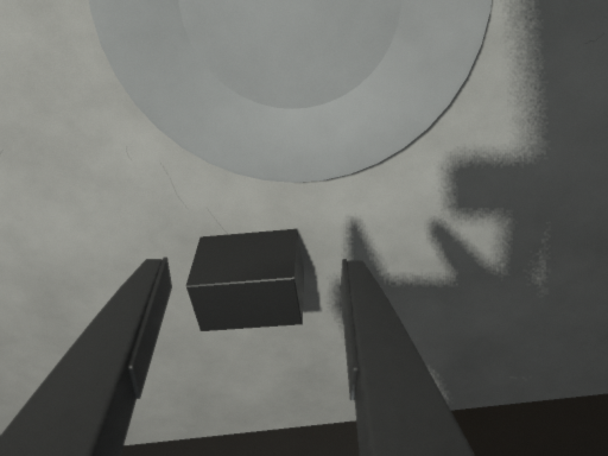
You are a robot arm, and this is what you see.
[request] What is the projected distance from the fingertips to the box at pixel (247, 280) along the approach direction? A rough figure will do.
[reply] 18 centimeters
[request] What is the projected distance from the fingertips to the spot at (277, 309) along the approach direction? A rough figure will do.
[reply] 18 centimeters
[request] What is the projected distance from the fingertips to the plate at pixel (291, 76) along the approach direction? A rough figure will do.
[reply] 23 centimeters
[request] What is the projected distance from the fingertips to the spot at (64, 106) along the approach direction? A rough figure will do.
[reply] 24 centimeters
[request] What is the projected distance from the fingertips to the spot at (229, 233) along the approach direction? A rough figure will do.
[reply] 24 centimeters
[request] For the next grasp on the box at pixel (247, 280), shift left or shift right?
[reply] left
